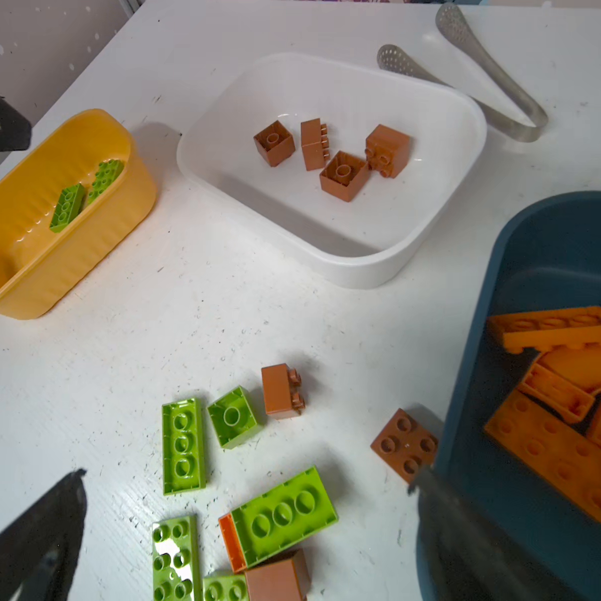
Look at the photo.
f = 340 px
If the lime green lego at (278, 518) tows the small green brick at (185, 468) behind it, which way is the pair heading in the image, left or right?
Right.

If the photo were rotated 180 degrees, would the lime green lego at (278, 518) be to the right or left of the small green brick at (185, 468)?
Left.

